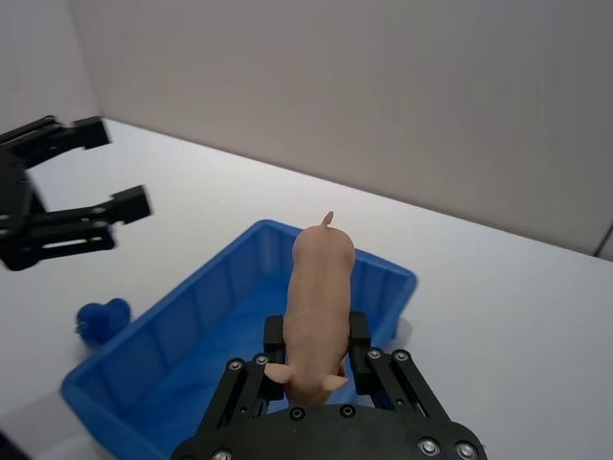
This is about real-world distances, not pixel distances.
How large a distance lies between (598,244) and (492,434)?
1.029 feet

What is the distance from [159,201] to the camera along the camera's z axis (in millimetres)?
570

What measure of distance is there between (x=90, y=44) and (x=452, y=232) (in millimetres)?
779

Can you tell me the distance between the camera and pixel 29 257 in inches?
7.43

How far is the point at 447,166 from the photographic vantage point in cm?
51.9

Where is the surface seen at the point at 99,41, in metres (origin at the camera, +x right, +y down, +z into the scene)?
(-0.407, -0.375, 0.740)

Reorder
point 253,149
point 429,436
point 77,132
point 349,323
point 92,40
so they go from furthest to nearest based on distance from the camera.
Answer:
point 92,40
point 253,149
point 77,132
point 349,323
point 429,436

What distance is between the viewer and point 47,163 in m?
0.667

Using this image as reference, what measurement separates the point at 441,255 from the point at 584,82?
9.40 inches

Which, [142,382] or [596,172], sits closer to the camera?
[142,382]

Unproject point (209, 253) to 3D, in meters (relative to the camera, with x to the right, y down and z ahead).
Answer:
(-0.120, 0.029, 0.477)

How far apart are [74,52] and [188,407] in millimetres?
754

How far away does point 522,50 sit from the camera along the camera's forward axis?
0.408 m

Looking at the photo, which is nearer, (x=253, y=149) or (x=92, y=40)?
(x=253, y=149)

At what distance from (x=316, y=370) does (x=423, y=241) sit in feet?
1.258

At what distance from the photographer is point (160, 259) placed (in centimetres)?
46.8

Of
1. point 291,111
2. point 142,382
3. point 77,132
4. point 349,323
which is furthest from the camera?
point 291,111

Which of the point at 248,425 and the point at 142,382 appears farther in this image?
the point at 142,382

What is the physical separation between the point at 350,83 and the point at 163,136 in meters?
0.415

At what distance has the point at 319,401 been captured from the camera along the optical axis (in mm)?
148

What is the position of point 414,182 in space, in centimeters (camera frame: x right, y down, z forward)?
(16.3, -7.1, 55.8)

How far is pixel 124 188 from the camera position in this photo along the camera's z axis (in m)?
0.601

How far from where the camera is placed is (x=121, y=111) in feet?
2.704
